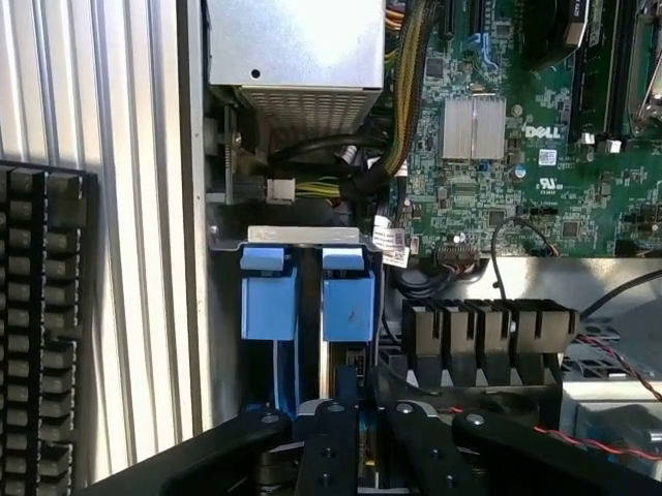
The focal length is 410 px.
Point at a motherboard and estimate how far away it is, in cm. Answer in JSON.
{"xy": [587, 188], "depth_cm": 30.3}
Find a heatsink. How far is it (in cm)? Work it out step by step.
Pixel: (472, 126)
Edges: (441, 128), (505, 128)
Size in the image = 505 - 441 = 64 px
Real size ~ 4.6 cm
Depth = focal length * real size / size in the image = 410 * 4.6 / 64 = 29.5 cm
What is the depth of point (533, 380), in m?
0.237
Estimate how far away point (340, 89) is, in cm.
14.8
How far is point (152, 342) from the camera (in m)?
0.328
